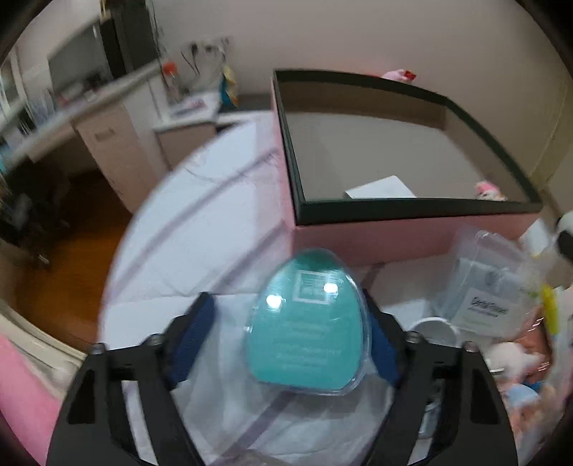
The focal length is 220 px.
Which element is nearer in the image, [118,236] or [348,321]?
[348,321]

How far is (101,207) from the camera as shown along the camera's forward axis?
115.0 centimetres

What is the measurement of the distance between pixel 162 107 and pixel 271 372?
1199 millimetres

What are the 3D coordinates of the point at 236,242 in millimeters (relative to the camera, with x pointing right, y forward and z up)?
(-29, 142, -4)

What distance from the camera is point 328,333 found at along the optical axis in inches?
3.25

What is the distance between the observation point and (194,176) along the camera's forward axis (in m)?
0.181

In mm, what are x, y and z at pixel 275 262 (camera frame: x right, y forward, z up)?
(-4, 134, -16)

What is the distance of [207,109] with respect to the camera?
34.08 inches

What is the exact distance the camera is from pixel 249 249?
5.48 inches

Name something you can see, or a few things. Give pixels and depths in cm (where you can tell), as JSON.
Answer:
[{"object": "teal egg-shaped case", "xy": [308, 323], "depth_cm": 8.6}, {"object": "round desk", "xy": [201, 229], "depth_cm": 14.7}, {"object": "clear floss pack", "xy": [491, 287]}, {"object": "big open box", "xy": [394, 237], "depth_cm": 10.8}]

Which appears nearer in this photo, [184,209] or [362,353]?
[362,353]

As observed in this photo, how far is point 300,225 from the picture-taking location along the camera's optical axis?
0.097 meters

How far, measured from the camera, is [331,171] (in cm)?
18.0

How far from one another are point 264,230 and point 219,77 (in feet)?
3.986

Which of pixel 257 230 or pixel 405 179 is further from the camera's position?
pixel 405 179

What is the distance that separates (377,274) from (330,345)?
0.223 feet

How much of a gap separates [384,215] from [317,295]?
4.8cm

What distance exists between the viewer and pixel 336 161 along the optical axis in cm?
18.8
